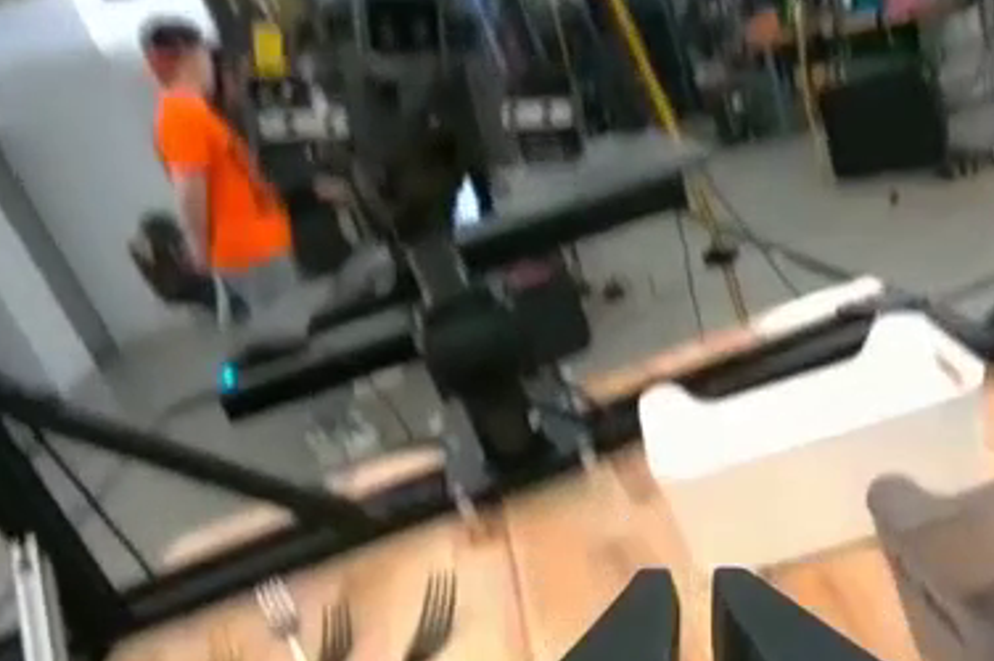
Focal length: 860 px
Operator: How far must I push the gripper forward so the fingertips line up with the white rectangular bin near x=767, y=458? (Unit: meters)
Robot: 0.343 meters
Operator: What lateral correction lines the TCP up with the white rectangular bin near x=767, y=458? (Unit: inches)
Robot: right 2.7 inches
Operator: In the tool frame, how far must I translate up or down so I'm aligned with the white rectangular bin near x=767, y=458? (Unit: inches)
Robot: down 4.4 inches
